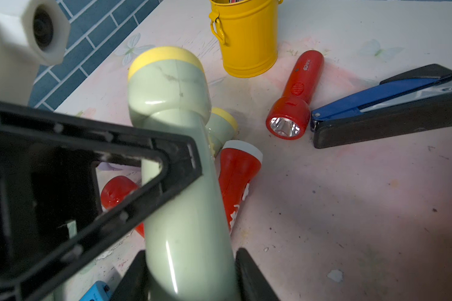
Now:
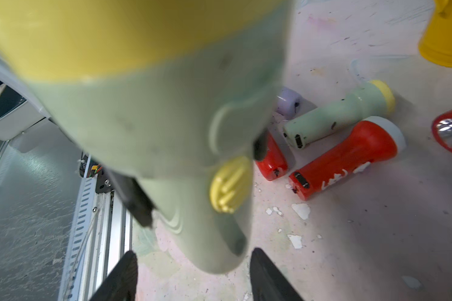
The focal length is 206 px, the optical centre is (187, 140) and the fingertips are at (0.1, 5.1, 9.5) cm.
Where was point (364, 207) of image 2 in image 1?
[268, 226]
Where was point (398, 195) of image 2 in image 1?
[281, 196]
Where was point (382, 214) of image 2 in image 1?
[283, 223]
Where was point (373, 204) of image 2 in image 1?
[271, 217]
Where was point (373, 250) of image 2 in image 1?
[297, 266]
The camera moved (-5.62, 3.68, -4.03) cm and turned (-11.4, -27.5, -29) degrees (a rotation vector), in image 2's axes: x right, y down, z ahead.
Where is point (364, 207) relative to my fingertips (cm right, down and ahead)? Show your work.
In image 1: (268, 226)
Lens distortion: small
Corrected for the turn = (268, 226) rotated by (11.4, 27.5, 29) degrees = (337, 261)
Parallax in y = 261 − 207 = 54 px
Pixels from centre = 261 − 140 = 121 px
Depth = (focal length × move down − pixels from centre × move ahead) ÷ parallax = (206 × 3.68 − 121 × (-4.03)) ÷ 54 = (758.08 − (-487.63)) ÷ 54 = 1245.71 ÷ 54 = 23.1 cm
Right of the camera ≈ 20.0 cm
Down from the camera ≈ 7.1 cm
Offset = (right, down, depth) − fingertips = (20.0, 7.1, 23.1) − (0.1, 5.1, 9.5) = (19.9, 2.0, 13.6) cm
Between the fingers? no
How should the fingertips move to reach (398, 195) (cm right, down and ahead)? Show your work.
In image 1: (281, 196)
Lens distortion: small
Corrected for the turn = (281, 196) rotated by (11.4, 27.5, 29) degrees = (380, 246)
Parallax in y = 246 − 195 = 51 px
Pixels from centre = 246 − 140 = 106 px
Depth = (focal length × move down − pixels from centre × move ahead) ÷ parallax = (206 × 3.68 − 106 × (-4.03)) ÷ 51 = (758.08 − (-427.18)) ÷ 51 = 1185.26 ÷ 51 = 23.2 cm
Right of the camera ≈ 24.0 cm
Down from the camera ≈ 5.8 cm
Offset = (right, down, depth) − fingertips = (24.0, 5.8, 23.2) − (0.1, 5.1, 9.5) = (23.9, 0.7, 13.7) cm
Between the fingers? no
